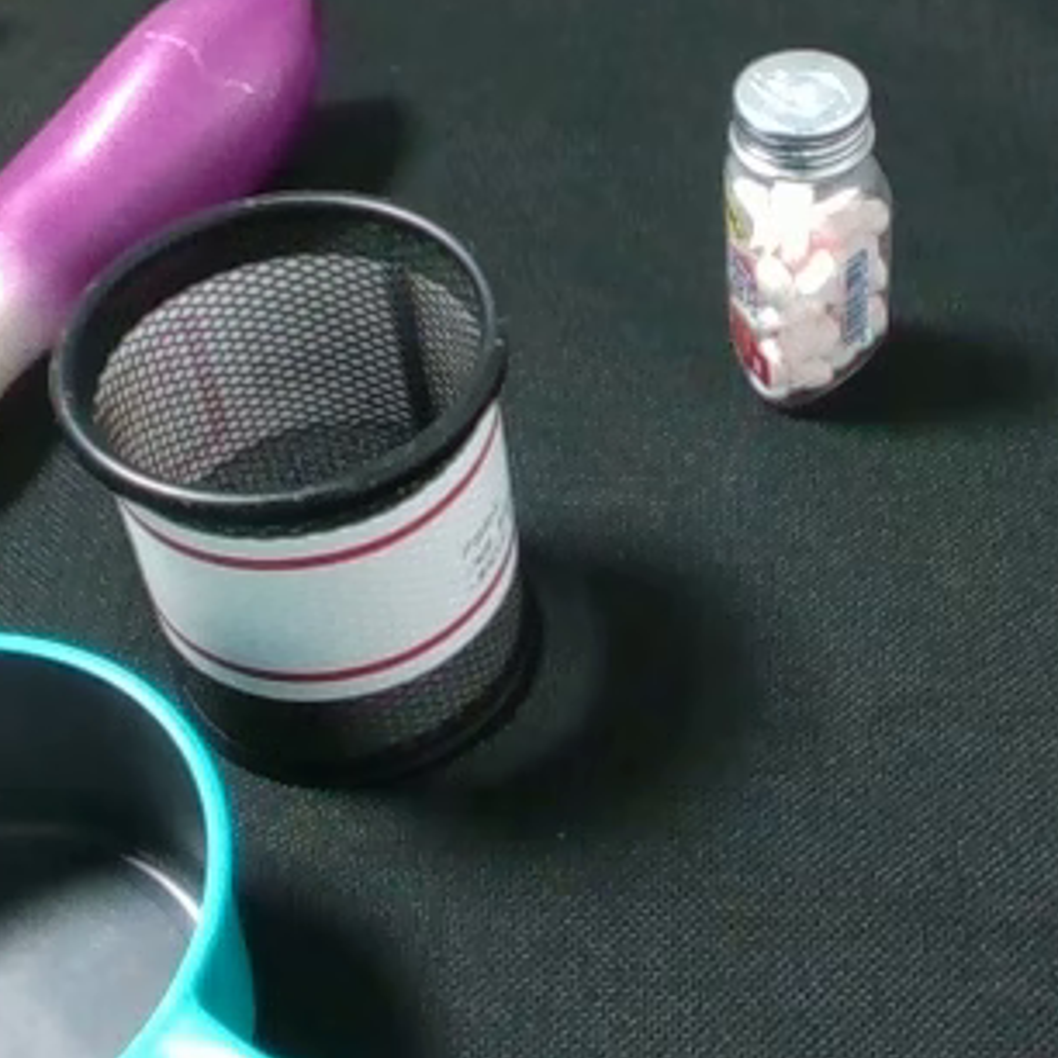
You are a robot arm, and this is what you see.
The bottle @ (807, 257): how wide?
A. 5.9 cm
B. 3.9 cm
B
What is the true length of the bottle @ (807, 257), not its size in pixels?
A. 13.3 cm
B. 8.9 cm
B
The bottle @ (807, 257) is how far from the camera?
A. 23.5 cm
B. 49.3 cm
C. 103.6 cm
B
